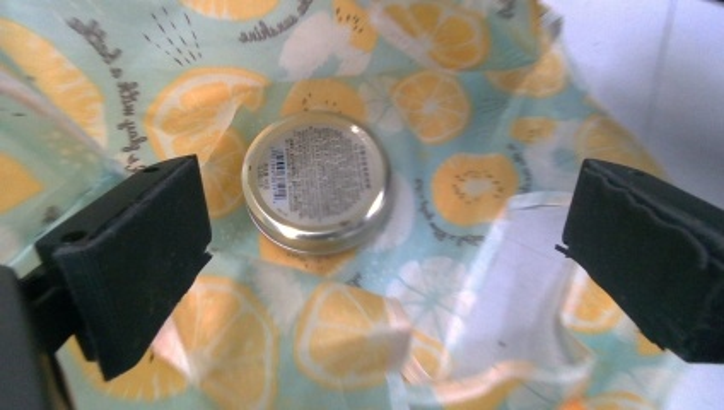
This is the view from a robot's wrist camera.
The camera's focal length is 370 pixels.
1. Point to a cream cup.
no cream cup in view
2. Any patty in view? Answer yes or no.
no
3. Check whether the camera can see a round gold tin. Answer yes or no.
yes
